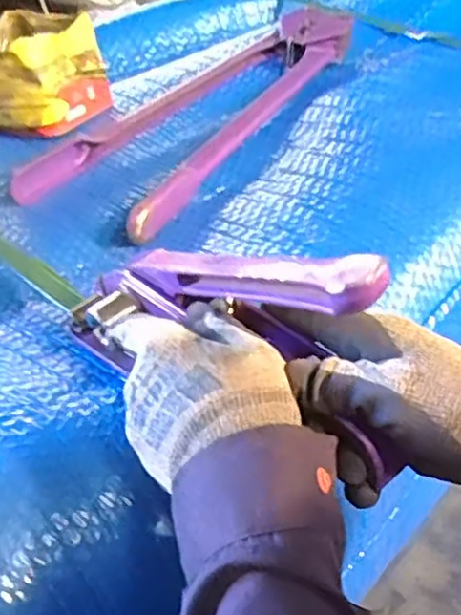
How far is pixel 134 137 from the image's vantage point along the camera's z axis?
75.4 cm

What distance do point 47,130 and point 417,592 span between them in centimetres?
114.6

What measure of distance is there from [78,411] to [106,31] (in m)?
0.686

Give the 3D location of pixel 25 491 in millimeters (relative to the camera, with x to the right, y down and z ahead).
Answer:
(-114, 104, 360)

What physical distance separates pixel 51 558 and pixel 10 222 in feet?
1.184

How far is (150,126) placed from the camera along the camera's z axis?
776 mm

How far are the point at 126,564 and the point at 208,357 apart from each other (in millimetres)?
137

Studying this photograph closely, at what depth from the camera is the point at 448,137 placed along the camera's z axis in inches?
27.09

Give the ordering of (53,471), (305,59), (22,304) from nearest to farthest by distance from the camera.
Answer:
(53,471) < (22,304) < (305,59)

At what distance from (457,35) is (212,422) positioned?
31.86 inches

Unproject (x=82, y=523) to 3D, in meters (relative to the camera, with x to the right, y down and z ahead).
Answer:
(-0.084, 0.122, 0.356)

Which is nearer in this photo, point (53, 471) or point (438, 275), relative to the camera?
point (53, 471)

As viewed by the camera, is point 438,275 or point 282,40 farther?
point 282,40

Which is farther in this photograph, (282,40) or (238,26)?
(238,26)

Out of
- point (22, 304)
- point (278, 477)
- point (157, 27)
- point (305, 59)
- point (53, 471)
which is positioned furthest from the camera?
point (157, 27)

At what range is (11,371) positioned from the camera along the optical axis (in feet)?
1.500

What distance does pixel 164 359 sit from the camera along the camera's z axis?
33.1 cm

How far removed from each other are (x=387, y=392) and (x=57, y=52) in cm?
56.8

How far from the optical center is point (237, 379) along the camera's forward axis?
0.318m

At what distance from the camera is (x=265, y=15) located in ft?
3.594

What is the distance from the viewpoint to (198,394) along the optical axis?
0.315 metres

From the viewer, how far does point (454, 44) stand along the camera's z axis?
92.7 cm

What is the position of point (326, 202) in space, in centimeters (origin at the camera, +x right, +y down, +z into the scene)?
(8.4, -8.1, 60.4)
